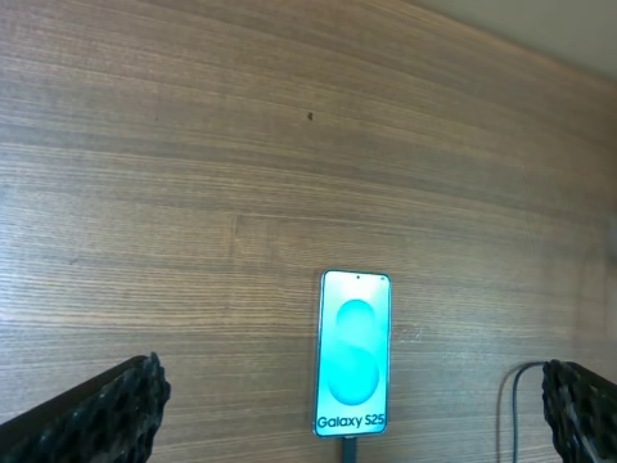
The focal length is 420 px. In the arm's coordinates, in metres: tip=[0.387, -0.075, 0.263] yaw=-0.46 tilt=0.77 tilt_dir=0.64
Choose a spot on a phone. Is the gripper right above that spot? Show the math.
Phone: at (355, 293)
Spot straight below the gripper: (223, 337)
Offset right in the image: about 0.115 m
Offset up in the image: about 0.039 m
Image right, in the arm's axes = (cos(yaw), sin(yaw)) = (cos(-0.46), sin(-0.46)) = (0.896, -0.444)
Image up, in the arm's axes = (-sin(yaw), cos(yaw)) = (0.444, 0.896)
Move = offset right * image right + offset up * image up = 0.115 * (0.896, -0.444) + 0.039 * (0.444, 0.896) = (0.120, -0.016) m
New position = tip + move = (0.387, -0.075) + (0.120, -0.016) = (0.507, -0.091) m
Distance to move = sqrt(0.120^2 + (-0.016)^2) = 0.121 m
Lined up (within 0.02 m)? 0.121 >= 0.02, so no
